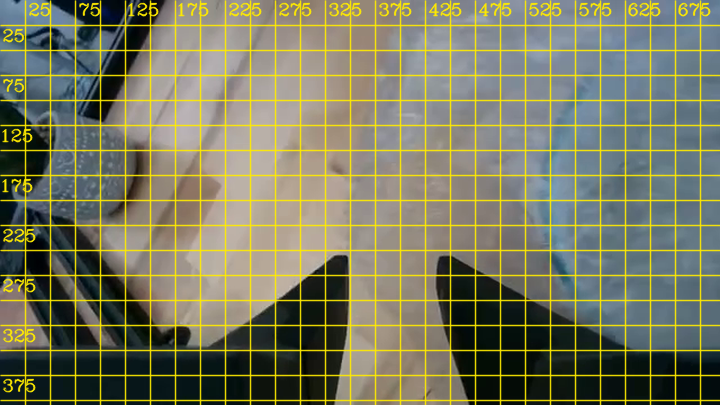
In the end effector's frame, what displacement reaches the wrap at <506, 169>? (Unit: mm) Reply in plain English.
The fingertips need to go 63 millimetres to the right, 9 millimetres up and 86 millimetres forward.
